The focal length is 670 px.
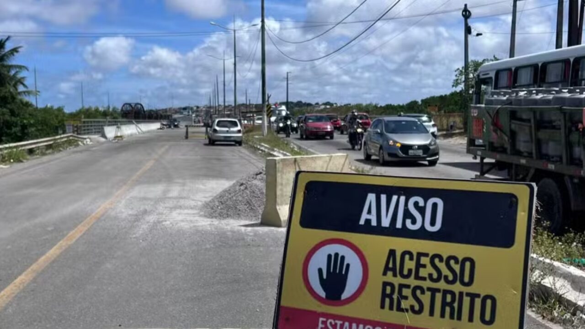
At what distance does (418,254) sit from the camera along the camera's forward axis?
132 inches

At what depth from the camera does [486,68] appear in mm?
17406

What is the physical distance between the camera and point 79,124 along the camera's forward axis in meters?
47.1

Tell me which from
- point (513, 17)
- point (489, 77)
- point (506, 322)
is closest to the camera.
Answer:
point (506, 322)

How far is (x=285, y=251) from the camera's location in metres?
3.72

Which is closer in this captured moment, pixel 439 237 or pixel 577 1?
pixel 439 237

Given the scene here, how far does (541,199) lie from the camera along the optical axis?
30.4 ft

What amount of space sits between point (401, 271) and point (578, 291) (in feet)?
9.83

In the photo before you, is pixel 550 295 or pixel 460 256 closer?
pixel 460 256

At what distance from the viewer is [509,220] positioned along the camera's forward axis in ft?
10.6

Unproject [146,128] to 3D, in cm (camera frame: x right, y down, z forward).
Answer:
(-1657, -406, 7556)

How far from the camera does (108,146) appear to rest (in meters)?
37.2

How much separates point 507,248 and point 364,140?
21.3m

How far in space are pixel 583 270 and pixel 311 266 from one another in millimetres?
4075

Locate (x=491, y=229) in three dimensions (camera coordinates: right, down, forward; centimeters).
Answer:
(97, 32, 327)

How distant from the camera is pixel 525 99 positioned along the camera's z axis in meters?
9.38

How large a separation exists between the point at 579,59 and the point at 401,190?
11.3 metres

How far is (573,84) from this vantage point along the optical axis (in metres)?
13.4

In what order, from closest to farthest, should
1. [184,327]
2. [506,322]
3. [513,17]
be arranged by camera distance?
1. [506,322]
2. [184,327]
3. [513,17]

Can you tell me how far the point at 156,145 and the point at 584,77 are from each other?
26.8 metres

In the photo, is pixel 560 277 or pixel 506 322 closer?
pixel 506 322

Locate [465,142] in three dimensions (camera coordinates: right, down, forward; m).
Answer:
(10.01, -1.26, 38.75)

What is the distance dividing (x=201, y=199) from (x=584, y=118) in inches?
305
